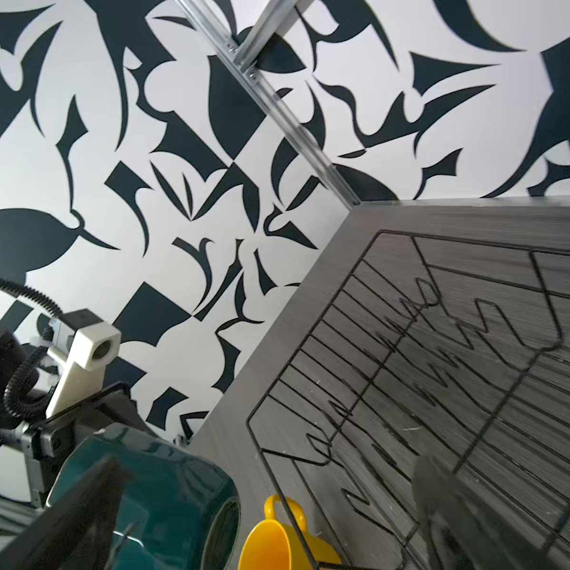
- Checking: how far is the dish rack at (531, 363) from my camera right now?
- Somewhere near 338 millimetres.
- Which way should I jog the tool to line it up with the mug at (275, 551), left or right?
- Right, I think.
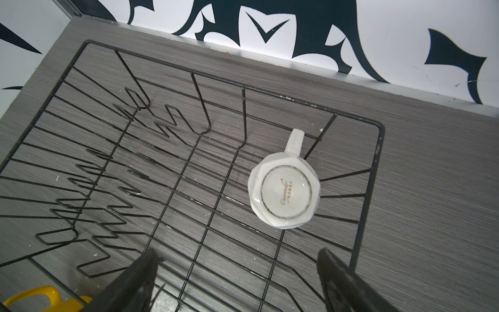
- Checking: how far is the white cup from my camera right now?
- Somewhere near 165 millimetres.
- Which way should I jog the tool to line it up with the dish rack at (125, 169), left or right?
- Left, I think.
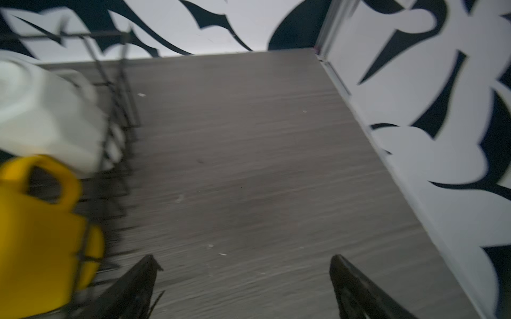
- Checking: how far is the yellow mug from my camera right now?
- Somewhere near 126 millimetres.
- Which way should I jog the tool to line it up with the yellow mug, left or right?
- Left, I think.
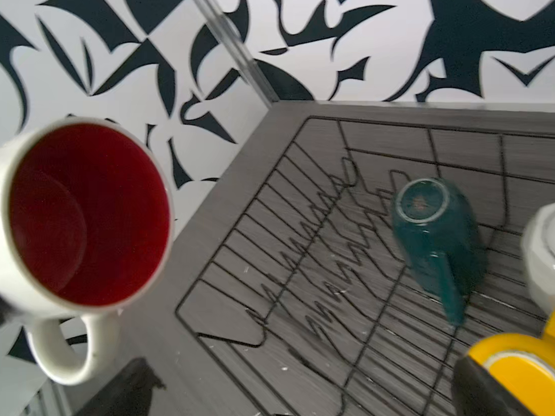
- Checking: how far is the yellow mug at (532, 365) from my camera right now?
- Somewhere near 219 millimetres.
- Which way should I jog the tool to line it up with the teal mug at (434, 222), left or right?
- Right, I think.
